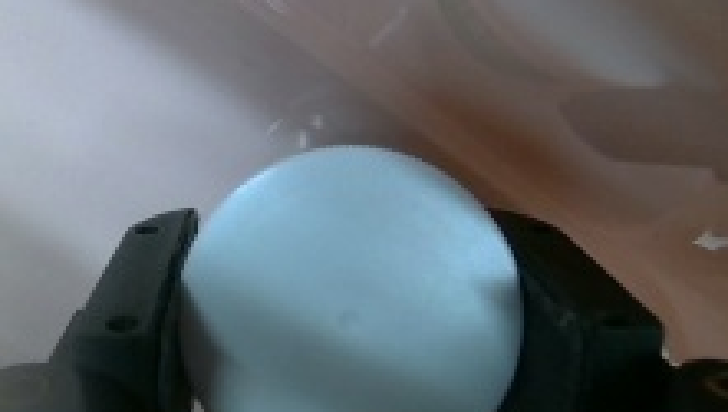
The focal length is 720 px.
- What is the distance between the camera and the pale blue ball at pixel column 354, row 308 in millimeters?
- 84 mm
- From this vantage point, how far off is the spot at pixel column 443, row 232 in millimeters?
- 87 mm
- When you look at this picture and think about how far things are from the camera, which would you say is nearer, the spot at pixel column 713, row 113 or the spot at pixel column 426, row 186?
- the spot at pixel column 426, row 186
